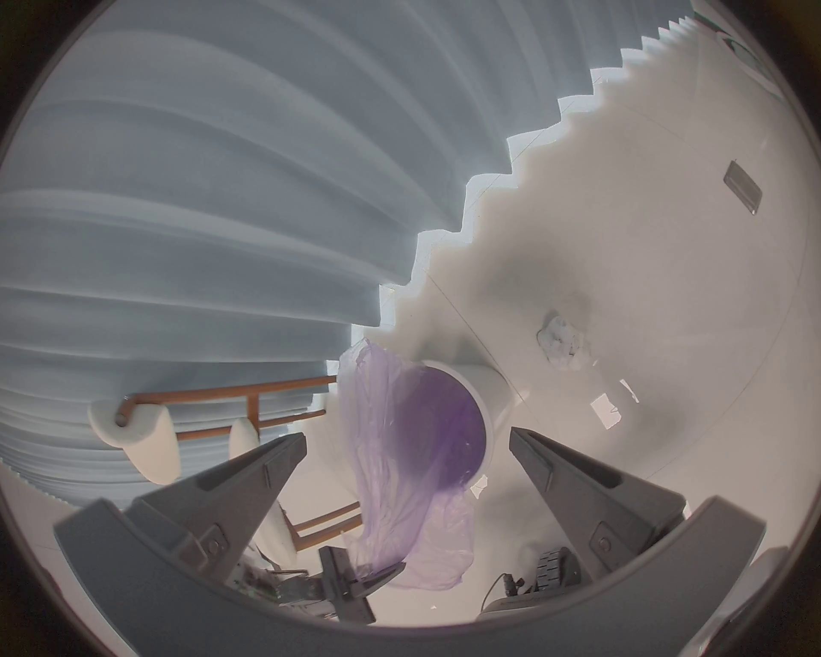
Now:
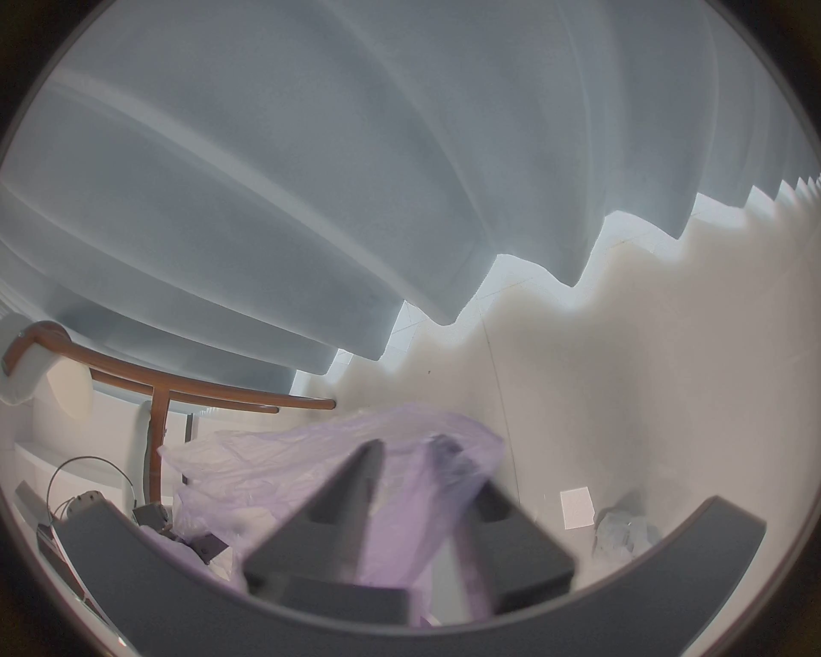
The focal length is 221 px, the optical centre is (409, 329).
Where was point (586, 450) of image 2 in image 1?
[506, 306]
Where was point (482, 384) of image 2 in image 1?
[439, 304]
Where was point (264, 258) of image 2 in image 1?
[302, 282]
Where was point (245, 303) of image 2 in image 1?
[301, 308]
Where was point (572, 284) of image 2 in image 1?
[459, 230]
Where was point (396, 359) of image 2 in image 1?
[391, 320]
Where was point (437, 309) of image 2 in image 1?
[397, 275]
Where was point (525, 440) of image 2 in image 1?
[474, 319]
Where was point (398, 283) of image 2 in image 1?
[372, 267]
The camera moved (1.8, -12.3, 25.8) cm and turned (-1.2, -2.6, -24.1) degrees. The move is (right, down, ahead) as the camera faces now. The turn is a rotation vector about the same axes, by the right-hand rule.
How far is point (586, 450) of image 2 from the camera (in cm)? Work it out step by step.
Match in image 1: (506, 306)
Lens distortion: too large to triangulate
Depth by eye ≈ 22.2 cm
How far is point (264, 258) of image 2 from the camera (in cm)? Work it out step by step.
Match in image 1: (302, 282)
Lens distortion: too large to triangulate
Depth by eye ≈ 23.7 cm
